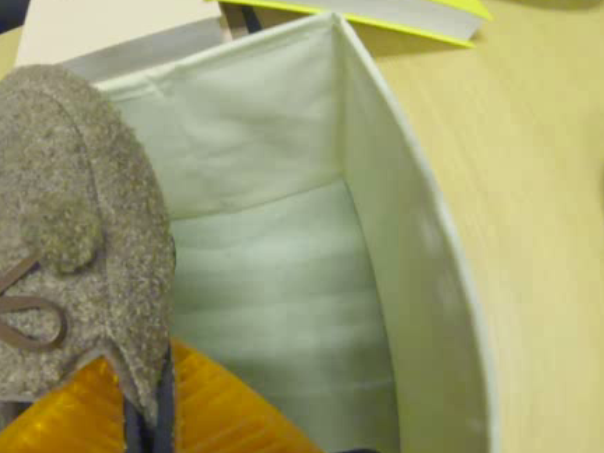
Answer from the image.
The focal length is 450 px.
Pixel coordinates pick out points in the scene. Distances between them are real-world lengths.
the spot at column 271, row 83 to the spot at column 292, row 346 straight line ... 192 millimetres
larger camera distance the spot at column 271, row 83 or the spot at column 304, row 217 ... The spot at column 304, row 217
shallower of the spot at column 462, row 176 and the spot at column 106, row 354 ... The spot at column 106, row 354
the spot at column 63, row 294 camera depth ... 110 millimetres
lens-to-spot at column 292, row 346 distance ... 298 millimetres
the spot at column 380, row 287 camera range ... 292 millimetres
